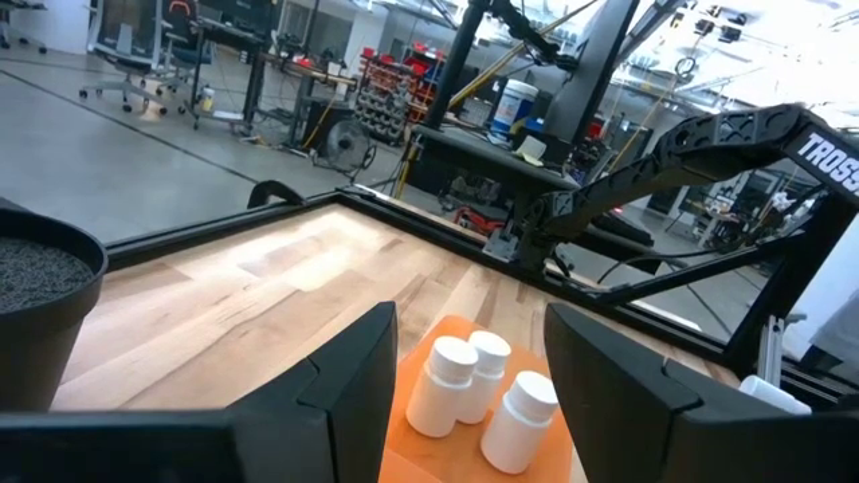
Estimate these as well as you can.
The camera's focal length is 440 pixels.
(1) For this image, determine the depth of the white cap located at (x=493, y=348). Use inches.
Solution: 13.9 in
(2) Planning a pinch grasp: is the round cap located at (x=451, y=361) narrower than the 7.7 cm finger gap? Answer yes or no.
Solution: yes
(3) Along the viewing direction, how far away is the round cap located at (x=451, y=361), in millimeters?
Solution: 319 mm
